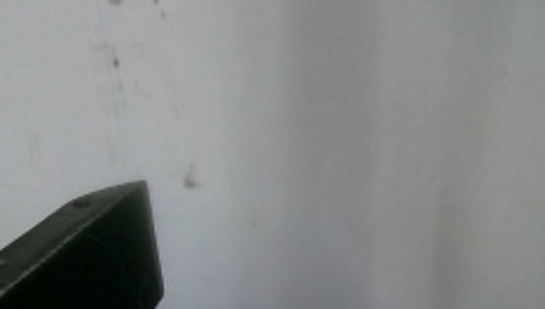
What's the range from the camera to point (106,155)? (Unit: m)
0.31
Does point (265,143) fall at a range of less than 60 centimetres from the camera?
yes
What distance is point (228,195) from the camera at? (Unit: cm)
29
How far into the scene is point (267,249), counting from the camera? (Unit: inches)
11
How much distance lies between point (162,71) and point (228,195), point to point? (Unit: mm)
76
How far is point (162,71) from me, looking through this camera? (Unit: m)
0.29
